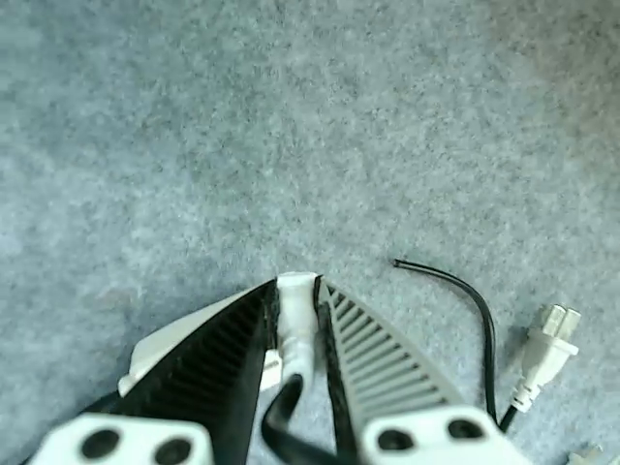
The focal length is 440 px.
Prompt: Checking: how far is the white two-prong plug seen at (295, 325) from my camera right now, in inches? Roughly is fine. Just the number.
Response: 5

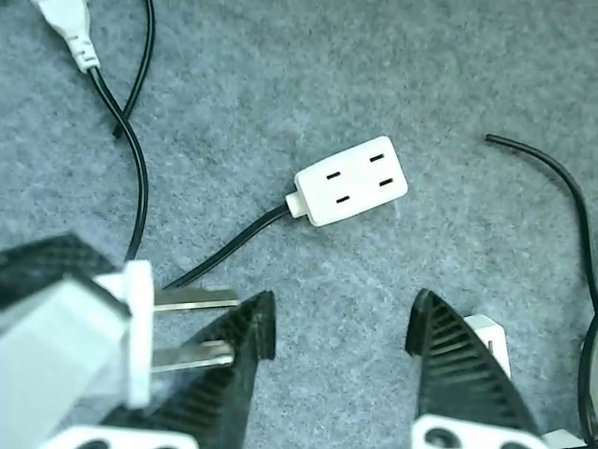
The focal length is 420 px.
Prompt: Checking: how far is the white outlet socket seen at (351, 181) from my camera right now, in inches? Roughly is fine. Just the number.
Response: 8

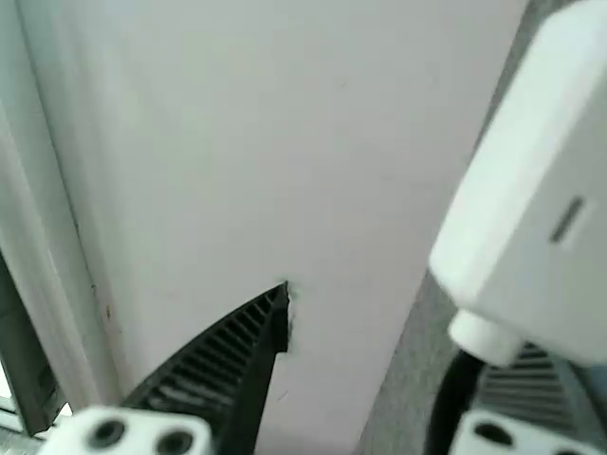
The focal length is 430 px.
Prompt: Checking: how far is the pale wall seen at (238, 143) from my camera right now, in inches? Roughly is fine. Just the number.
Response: 10

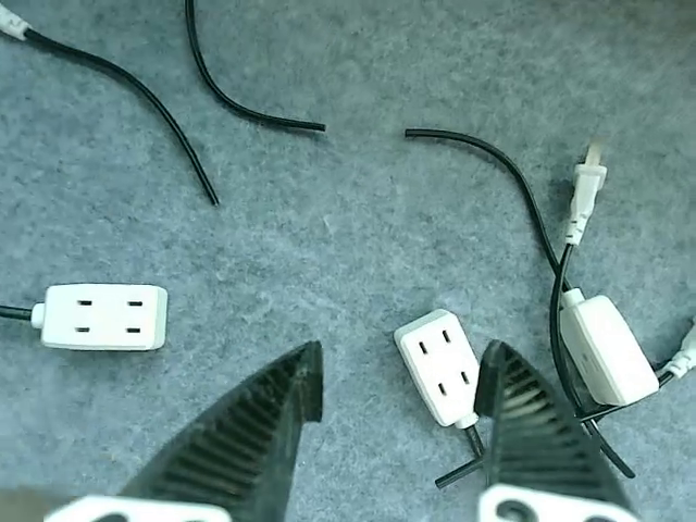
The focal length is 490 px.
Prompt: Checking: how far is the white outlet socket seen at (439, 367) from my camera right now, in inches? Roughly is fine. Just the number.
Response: 9

